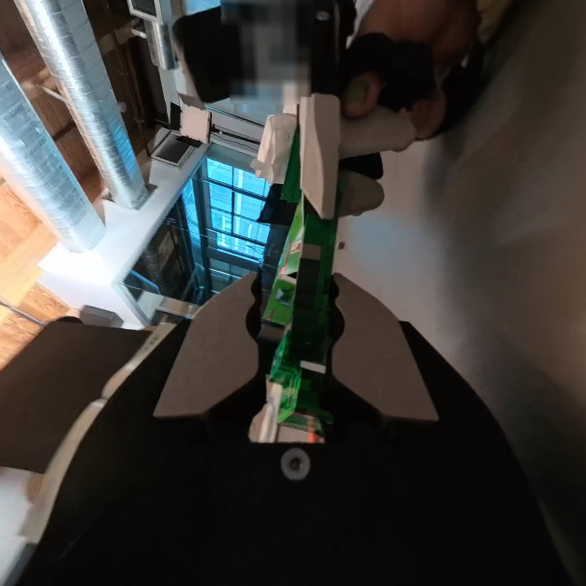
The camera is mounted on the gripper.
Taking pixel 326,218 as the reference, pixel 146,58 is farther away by 317.4 cm.
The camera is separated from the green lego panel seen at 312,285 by 12.0 cm.
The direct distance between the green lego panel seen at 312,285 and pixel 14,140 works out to 277.2 cm.
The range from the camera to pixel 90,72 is 205.3 cm.
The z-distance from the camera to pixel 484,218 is 12.0 cm.
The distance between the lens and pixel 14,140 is 173.9 cm.
